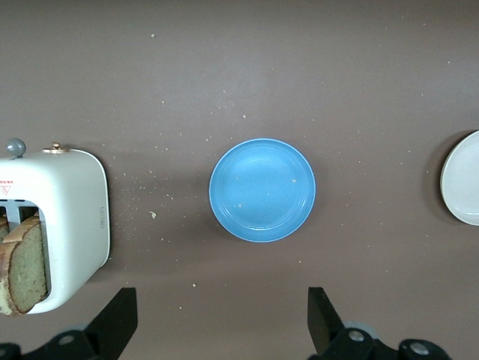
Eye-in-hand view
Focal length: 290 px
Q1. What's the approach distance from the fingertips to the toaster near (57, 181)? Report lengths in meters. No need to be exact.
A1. 0.23 meters

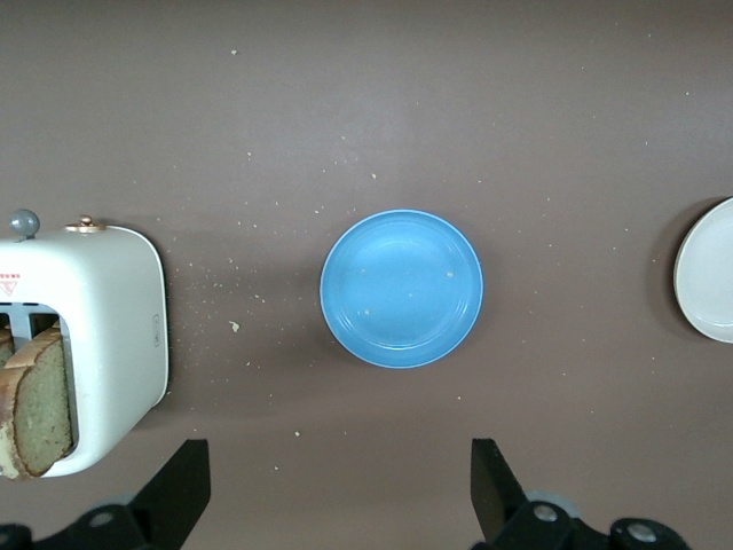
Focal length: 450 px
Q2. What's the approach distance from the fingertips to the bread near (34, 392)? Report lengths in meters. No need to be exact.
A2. 0.19 meters

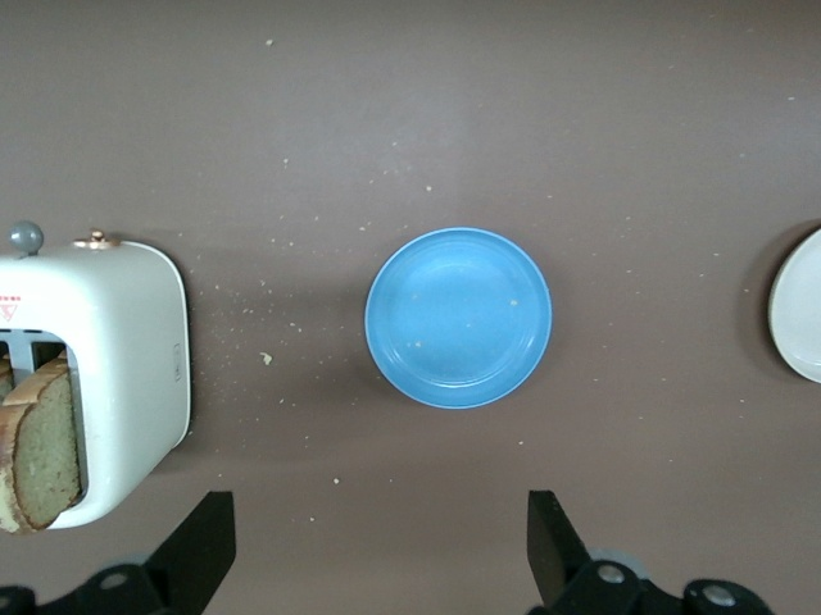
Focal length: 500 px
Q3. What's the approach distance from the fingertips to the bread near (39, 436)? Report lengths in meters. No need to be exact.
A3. 0.18 meters

